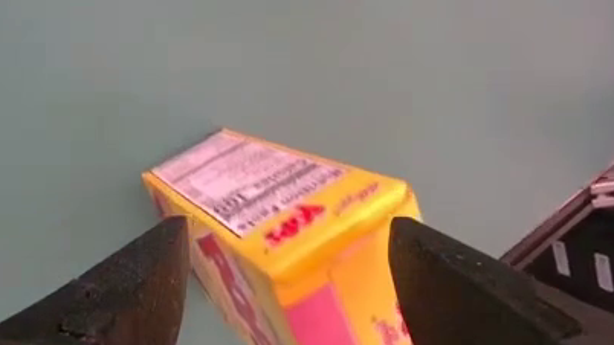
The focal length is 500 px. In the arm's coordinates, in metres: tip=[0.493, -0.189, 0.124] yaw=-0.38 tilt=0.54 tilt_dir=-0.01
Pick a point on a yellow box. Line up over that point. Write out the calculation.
Yellow box: at (278, 226)
Spot straight below the gripper: (260, 221)
Gap right in the image ≈ 0.005 m
Gap up in the image ≈ -0.002 m
Image right, in the arm's axes = (cos(yaw), sin(yaw)) = (cos(-0.38), sin(-0.38)) = (0.929, -0.371)
Image up, in the arm's axes = (-sin(yaw), cos(yaw)) = (0.371, 0.929)
Move = gap right * image right + gap up * image up = 0.005 * (0.929, -0.371) + (-0.002) * (0.371, 0.929) = (0.004, -0.004) m
Goal = tip + move = (0.493, -0.189) + (0.004, -0.004) = (0.497, -0.193) m
Length of the move = sqrt(0.004^2 + (-0.004)^2) = 0.006 m
Lined up before moving (within 0.02 m)? 0.006 < 0.02, so yes
